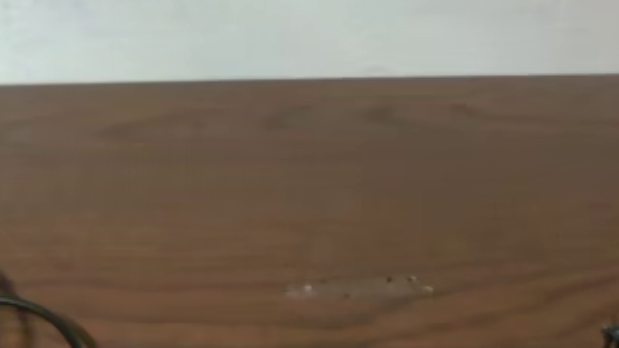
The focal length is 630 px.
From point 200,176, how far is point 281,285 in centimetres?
13.6

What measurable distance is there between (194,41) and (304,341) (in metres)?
0.356

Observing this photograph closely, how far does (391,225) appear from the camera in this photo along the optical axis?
409 mm

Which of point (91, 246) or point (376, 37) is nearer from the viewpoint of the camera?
point (91, 246)

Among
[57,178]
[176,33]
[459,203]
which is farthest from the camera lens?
[176,33]

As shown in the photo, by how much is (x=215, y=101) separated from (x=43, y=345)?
29.9 centimetres

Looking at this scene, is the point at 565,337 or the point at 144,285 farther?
the point at 144,285

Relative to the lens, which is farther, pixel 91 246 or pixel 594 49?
pixel 594 49

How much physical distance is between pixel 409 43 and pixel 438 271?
29.6 cm

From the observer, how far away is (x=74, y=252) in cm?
39.0

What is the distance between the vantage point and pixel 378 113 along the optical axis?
21.63 inches

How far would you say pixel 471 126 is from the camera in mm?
526

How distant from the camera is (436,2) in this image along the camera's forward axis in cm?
58.6

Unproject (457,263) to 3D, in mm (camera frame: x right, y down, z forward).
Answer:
(87, 53, 376)

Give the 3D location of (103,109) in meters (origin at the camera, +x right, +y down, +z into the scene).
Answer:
(-0.189, -0.059, 0.565)

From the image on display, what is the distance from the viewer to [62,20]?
0.572 meters

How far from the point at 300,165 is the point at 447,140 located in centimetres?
12.2

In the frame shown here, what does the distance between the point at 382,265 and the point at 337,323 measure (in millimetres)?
54

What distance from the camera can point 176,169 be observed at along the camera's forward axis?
0.473 metres

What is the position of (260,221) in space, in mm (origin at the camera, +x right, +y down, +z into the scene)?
(-33, 31, 415)

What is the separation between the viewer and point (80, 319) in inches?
13.38

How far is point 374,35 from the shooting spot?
0.598 metres

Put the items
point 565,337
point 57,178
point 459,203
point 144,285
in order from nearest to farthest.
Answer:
point 565,337 → point 144,285 → point 459,203 → point 57,178
